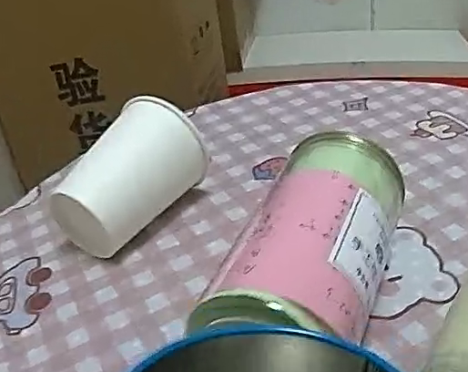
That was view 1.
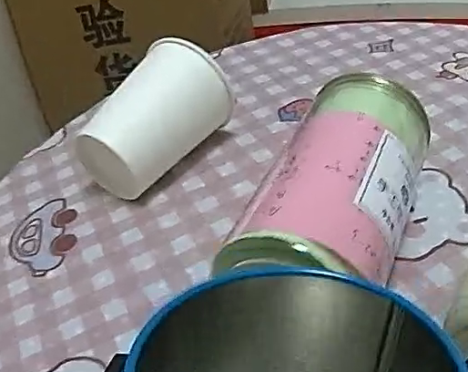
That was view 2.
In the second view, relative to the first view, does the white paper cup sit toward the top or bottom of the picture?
top
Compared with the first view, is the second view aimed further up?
no
